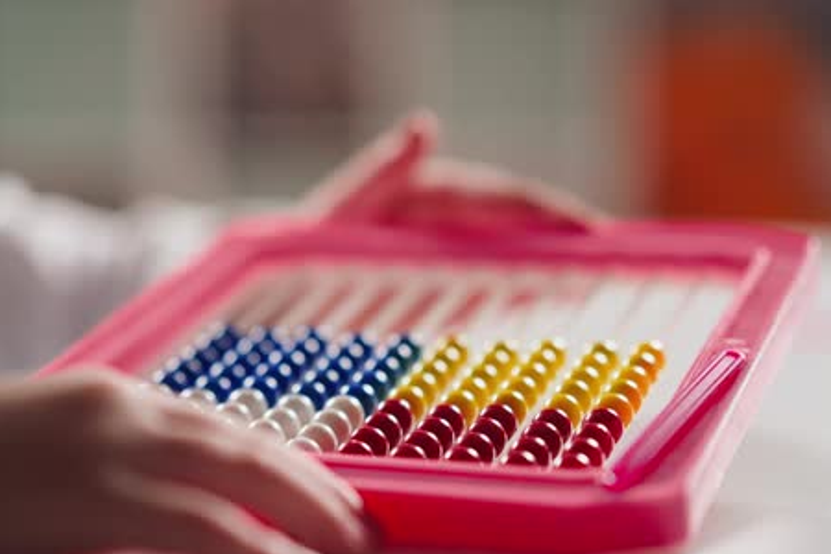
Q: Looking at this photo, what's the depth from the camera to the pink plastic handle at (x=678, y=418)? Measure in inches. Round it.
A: 22
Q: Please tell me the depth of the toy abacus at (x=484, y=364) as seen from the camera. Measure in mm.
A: 648
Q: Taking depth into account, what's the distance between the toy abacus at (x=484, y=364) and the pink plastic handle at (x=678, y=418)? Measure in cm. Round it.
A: 10
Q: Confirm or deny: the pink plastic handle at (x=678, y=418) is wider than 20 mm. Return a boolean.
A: False
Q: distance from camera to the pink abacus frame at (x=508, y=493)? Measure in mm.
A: 542
